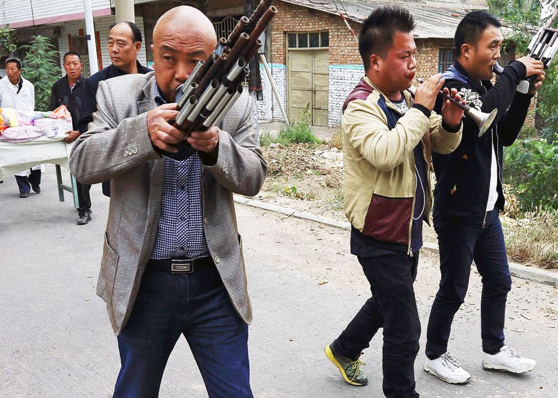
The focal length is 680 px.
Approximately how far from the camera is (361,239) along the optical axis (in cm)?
338

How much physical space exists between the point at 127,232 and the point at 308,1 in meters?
17.6

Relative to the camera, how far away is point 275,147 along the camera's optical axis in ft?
40.5

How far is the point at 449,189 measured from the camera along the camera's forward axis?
366cm

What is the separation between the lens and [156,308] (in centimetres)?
273

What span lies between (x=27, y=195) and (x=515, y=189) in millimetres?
6930

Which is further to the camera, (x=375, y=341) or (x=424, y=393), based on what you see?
(x=375, y=341)

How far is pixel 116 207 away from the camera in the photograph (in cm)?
280

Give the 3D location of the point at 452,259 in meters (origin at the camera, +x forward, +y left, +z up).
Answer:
(3.69, -0.96, -0.34)

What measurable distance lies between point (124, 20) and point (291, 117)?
11484 millimetres

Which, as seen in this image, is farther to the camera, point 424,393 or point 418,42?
point 418,42

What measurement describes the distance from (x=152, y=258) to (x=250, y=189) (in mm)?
468

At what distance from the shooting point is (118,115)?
9.15 ft

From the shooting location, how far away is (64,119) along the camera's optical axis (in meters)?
8.83

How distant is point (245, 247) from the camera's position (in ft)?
23.1

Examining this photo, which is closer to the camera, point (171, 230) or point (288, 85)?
point (171, 230)

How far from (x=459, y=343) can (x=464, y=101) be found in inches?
71.6

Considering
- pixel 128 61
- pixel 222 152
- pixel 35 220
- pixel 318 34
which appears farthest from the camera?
pixel 318 34

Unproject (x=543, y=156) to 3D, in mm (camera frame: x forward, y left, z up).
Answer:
(7109, -2834, 454)

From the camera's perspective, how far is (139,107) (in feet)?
9.23

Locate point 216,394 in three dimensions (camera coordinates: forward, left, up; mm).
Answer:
(2755, 254, -799)

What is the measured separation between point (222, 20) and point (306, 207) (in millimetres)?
14199

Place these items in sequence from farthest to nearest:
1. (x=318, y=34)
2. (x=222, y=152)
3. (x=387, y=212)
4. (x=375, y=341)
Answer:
(x=318, y=34) > (x=375, y=341) > (x=387, y=212) > (x=222, y=152)
